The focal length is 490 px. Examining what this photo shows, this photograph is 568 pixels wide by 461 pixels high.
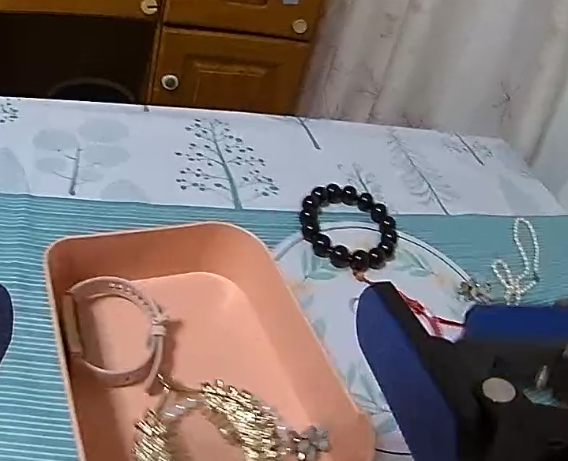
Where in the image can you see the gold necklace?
(205, 443)

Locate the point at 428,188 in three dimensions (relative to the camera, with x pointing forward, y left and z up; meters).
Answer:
(0.476, -0.147, 0.038)

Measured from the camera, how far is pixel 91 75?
1.216 m

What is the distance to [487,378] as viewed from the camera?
85 millimetres

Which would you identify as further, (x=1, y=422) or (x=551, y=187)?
(x=551, y=187)

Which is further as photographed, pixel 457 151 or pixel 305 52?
pixel 305 52

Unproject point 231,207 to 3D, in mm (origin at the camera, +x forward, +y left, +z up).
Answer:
(376, 40, 18)

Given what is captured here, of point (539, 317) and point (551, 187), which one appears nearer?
point (539, 317)

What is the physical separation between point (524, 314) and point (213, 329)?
0.177m

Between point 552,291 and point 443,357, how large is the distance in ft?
1.297

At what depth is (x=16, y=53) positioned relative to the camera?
108.8 centimetres

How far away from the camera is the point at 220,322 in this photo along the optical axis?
0.966ft

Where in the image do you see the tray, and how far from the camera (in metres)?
(307,333), 0.257 metres

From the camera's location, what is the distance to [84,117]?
0.406 meters

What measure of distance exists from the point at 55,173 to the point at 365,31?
2.277ft

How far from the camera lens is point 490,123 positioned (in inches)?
26.98

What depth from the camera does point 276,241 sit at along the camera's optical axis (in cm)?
36.2

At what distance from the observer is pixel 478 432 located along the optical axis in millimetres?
75
